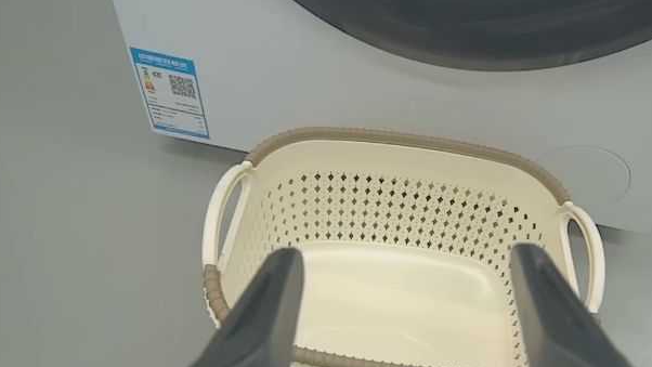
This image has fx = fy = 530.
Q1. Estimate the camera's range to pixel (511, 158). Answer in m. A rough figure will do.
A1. About 0.44 meters.

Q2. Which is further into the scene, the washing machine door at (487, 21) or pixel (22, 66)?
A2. Pixel (22, 66).

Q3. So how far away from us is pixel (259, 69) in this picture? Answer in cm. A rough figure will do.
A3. About 50 centimeters.

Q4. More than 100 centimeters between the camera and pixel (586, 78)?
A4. No.

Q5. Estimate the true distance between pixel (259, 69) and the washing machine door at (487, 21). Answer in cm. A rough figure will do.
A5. About 22 centimeters.

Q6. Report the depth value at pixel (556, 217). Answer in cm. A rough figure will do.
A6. About 42 centimeters.

